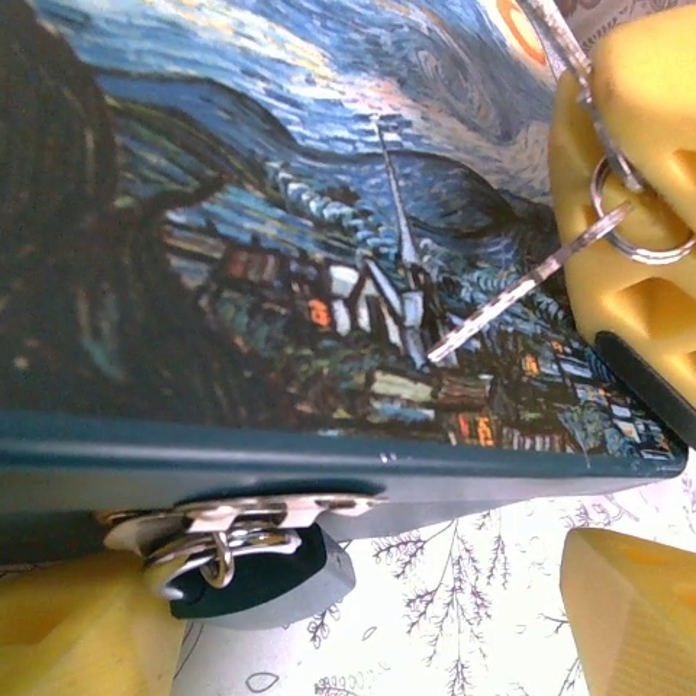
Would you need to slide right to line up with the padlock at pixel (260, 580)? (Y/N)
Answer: N.
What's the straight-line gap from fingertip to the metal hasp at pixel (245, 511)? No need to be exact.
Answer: It's 4 centimeters.
